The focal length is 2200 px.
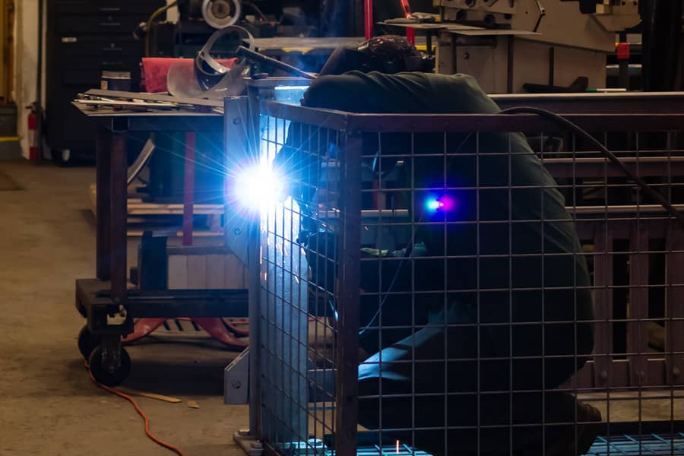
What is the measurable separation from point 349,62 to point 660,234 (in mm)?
1702

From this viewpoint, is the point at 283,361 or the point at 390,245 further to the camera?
the point at 390,245

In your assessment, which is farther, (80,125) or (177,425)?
(80,125)

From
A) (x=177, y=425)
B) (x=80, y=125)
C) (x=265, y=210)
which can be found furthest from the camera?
(x=80, y=125)

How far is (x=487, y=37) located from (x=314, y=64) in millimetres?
3352

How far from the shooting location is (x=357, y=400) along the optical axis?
4.08 meters

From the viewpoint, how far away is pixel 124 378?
277 inches

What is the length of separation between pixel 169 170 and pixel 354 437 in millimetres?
9462

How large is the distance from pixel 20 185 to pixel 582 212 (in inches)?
416

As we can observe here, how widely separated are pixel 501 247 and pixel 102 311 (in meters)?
2.71

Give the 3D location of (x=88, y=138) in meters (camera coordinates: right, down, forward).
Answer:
(-2.14, -0.75, 18.56)

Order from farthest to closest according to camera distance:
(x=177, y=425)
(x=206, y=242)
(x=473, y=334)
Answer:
(x=206, y=242) → (x=177, y=425) → (x=473, y=334)

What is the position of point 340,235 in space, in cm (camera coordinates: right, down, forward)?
(0, 1, 411)

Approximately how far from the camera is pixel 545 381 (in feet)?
14.8

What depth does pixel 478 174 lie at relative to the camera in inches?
165

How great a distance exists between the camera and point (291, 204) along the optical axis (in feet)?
15.8

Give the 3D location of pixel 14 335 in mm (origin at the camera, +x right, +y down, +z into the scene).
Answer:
(-1209, 397, 8133)

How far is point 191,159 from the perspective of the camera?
979cm

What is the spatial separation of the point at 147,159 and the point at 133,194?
186 centimetres

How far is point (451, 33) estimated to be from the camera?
289 inches

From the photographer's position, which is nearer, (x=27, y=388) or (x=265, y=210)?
(x=265, y=210)

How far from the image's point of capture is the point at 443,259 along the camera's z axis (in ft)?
14.8

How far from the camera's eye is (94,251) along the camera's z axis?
1151cm
